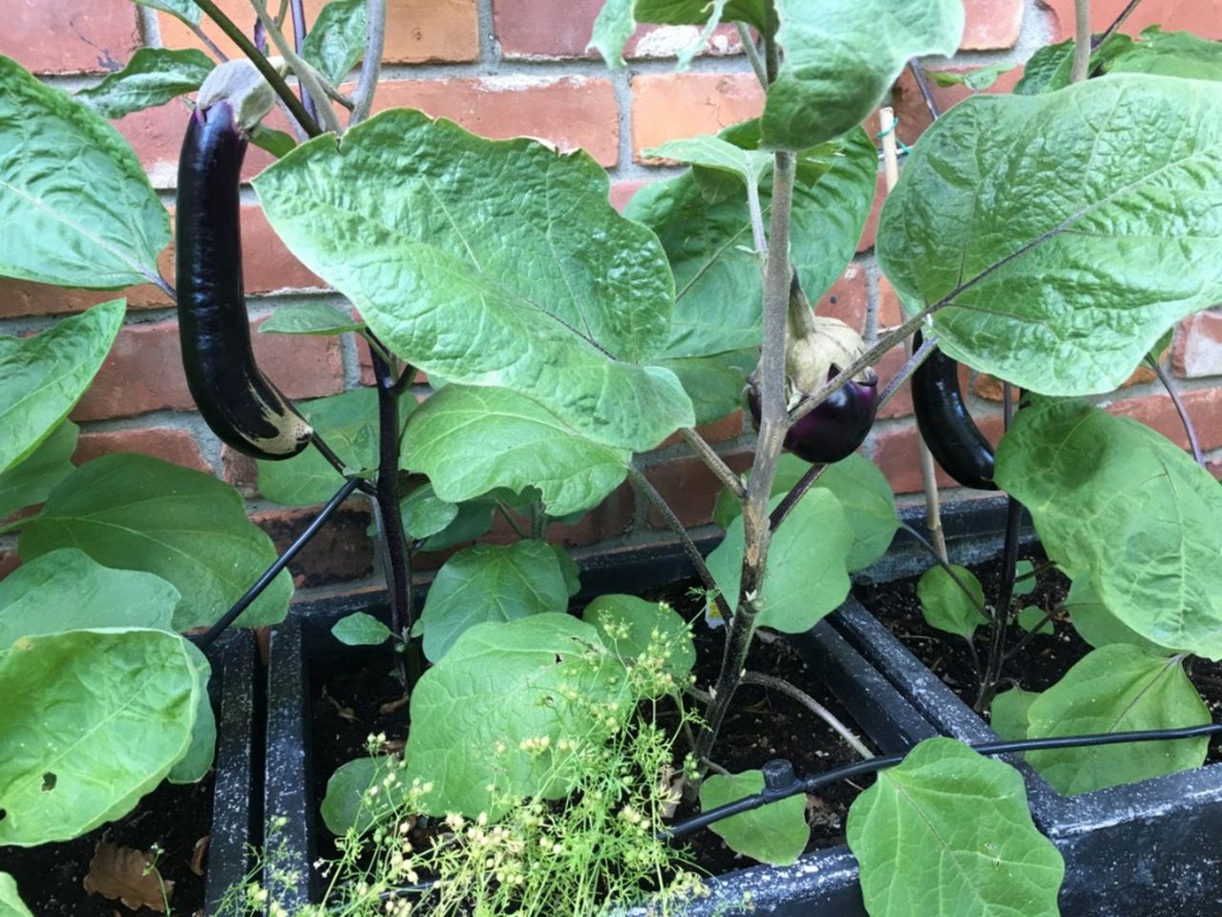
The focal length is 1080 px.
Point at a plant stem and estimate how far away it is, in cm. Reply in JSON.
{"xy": [765, 443], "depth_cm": 66.2}
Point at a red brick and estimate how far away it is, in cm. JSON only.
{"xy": [165, 378], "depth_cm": 99.9}
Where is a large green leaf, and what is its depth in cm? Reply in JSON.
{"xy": [490, 266], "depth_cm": 56.8}
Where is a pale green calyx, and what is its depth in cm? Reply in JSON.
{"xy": [240, 92], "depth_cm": 62.8}
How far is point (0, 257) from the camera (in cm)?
69.1
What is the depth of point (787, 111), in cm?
45.4
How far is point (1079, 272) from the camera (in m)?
0.59
